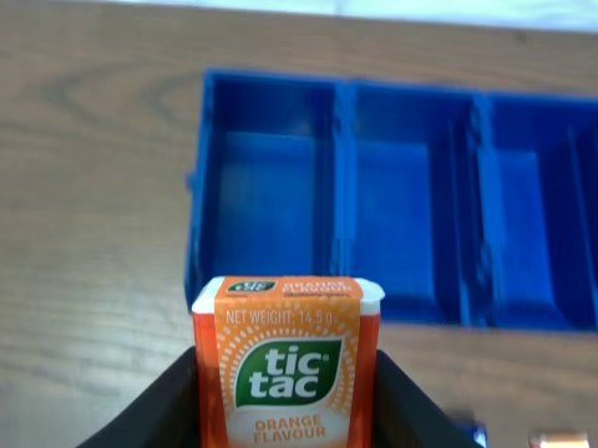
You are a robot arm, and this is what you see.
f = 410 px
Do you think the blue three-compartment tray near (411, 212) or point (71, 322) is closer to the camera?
Point (71, 322).
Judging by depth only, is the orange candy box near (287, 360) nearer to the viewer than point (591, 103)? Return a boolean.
True
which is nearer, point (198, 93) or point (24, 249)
Point (24, 249).
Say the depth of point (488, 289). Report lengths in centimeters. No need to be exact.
27 cm.
